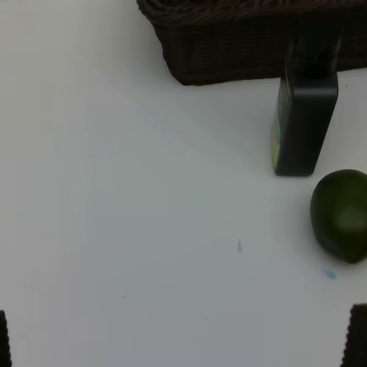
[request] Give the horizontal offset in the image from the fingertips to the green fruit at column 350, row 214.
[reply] Right: 13.5 cm
